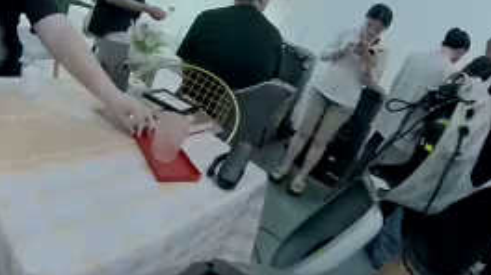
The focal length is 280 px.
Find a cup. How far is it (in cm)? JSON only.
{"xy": [173, 129], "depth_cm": 60.7}
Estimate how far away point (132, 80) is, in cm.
95.1
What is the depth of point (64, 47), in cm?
64.6
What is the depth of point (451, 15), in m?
2.23
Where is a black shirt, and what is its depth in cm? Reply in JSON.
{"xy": [231, 41], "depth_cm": 129.4}
